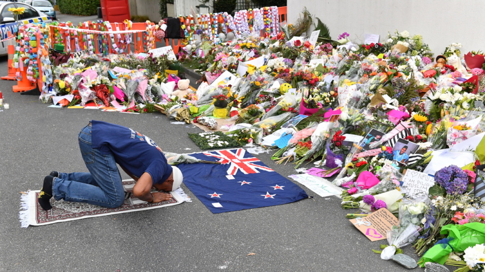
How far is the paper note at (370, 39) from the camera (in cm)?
980.5
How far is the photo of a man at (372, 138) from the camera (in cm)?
556.6
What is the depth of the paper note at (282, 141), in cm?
646.1
